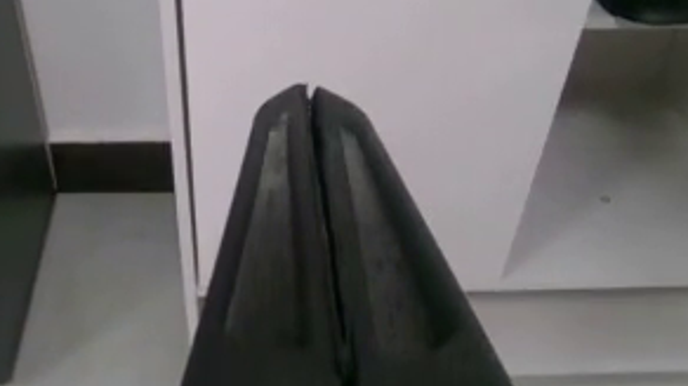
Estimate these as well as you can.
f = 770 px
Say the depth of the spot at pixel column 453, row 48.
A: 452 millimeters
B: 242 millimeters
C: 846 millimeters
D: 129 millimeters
A
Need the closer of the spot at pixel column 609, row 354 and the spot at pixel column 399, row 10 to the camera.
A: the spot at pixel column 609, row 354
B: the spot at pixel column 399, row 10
B
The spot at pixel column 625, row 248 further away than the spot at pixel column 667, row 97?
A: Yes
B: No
B
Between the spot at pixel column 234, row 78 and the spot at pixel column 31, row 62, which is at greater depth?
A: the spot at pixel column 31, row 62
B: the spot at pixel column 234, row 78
A
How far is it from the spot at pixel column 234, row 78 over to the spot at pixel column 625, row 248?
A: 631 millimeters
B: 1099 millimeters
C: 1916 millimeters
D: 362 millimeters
D
